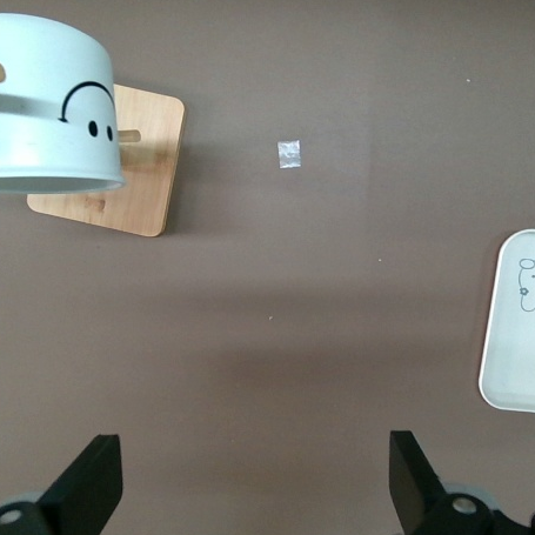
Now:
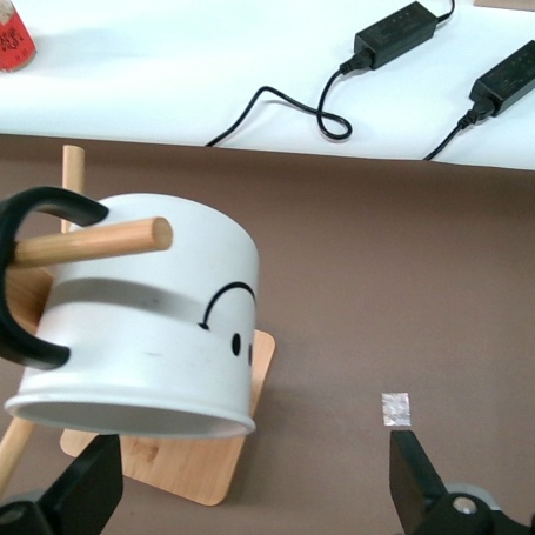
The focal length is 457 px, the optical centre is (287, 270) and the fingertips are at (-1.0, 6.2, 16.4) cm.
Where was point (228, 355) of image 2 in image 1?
[87, 137]
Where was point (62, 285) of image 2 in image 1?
out of view
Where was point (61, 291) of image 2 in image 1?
out of view
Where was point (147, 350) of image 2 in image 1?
[27, 141]
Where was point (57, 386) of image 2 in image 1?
out of view
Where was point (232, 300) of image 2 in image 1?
[83, 96]
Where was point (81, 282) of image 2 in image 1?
out of view
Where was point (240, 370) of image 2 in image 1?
[101, 146]
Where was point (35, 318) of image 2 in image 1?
out of view
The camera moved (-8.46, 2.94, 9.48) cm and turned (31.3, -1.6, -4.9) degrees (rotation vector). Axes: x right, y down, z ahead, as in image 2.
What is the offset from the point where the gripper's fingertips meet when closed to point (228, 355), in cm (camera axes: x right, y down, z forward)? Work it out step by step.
Same point in image 1: (87, 137)
Lens distortion: small
With the camera's turn undone = (87, 137) rotated by (-31.3, 1.6, 4.9) degrees = (106, 377)
Shift in x = 106 - 228 = -122 px
Pixels from centre = 106 - 287 = -181 px
Depth = (focal length · move right - pixels from centre · move ahead) / shift = (457 · (-8.46) - (-181) · 9.48) / (-122) = (-3866.22 - (-1715.88)) / (-122) = -2150.34 / (-122) = 17.6 cm
Right of the camera = (x - centre x) · depth / focal length = (228 - 287) · 17.6 / 457 = -2.3 cm
Down from the camera = (y - centre y) · depth / focal length = (355 - 270) · 17.6 / 457 = 3.3 cm
Offset = (right, down, depth) - fingertips = (-2.3, 3.3, 17.6) - (-1.0, 6.2, 16.4) = (-1.3, -2.9, 1.2) cm
Between the fingers? no
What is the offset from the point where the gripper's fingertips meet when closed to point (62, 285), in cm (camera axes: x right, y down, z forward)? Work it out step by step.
Same point in image 1: out of view, so can't triangulate
Depth ≈ 16.9 cm
Right of the camera = (x - centre x) · depth / focal length = (62 - 287) · 16.9 / 457 = -8.3 cm
Down from the camera = (y - centre y) · depth / focal length = (285 - 270) · 16.9 / 457 = 0.6 cm
Offset = (right, down, depth) - fingertips = (-8.3, 0.6, 16.9) - (-1.0, 6.2, 16.4) = (-7.3, -5.6, 0.5) cm
Between the fingers? no
